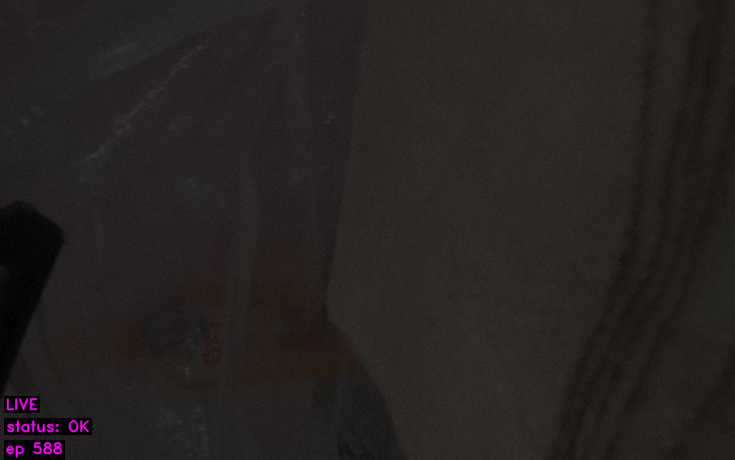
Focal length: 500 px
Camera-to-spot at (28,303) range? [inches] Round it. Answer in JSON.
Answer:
{"value_in": 7}
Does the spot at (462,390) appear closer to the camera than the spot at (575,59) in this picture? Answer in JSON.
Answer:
{"value": false}
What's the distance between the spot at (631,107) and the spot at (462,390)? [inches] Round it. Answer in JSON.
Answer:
{"value_in": 4}
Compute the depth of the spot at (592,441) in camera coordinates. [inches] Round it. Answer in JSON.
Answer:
{"value_in": 5}
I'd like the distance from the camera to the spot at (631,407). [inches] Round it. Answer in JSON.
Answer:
{"value_in": 5}
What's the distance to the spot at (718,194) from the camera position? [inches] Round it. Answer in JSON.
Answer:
{"value_in": 5}
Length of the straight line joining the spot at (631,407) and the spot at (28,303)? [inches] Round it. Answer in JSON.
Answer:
{"value_in": 8}
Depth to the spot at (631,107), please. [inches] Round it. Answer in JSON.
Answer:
{"value_in": 5}
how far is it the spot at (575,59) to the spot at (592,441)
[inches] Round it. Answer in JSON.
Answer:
{"value_in": 4}
